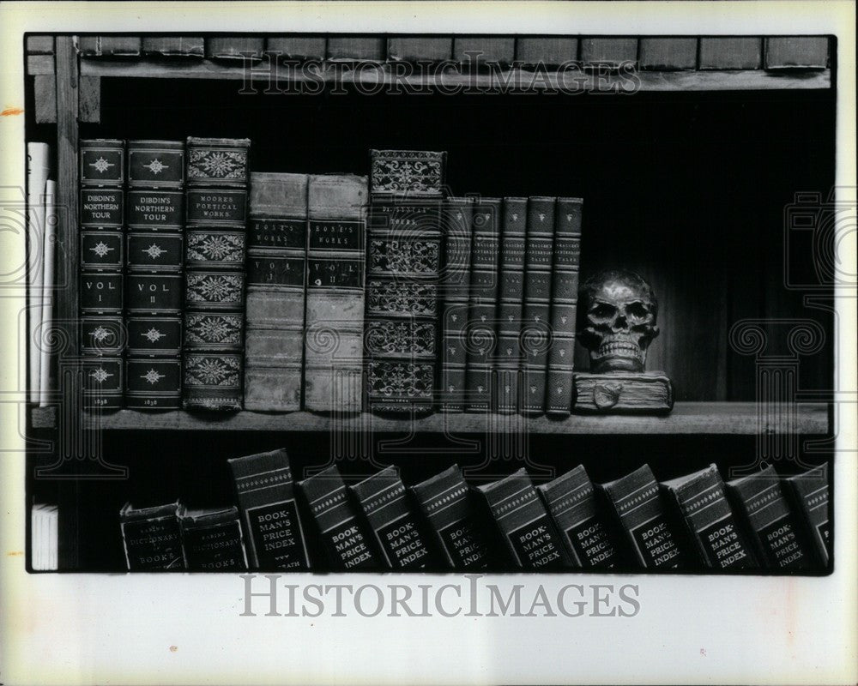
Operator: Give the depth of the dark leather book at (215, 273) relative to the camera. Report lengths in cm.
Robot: The z-distance from the camera to the dark leather book at (215, 273) is 109.6 centimeters.
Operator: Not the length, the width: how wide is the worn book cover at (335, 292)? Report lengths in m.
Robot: Edge to edge, the worn book cover at (335, 292) spans 0.050 meters.
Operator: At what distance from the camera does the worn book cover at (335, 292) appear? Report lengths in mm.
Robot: The camera sees the worn book cover at (335, 292) at a depth of 1103 millimeters.
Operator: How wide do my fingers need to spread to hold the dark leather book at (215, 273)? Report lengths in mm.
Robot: In reality, the dark leather book at (215, 273) is 52 millimeters wide.
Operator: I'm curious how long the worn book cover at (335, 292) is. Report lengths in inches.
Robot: Measured along its longest side, the worn book cover at (335, 292) is about 8.3 inches.
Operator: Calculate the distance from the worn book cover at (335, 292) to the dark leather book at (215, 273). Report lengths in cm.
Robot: Measured point to point, the worn book cover at (335, 292) and the dark leather book at (215, 273) are 10.6 centimeters apart.
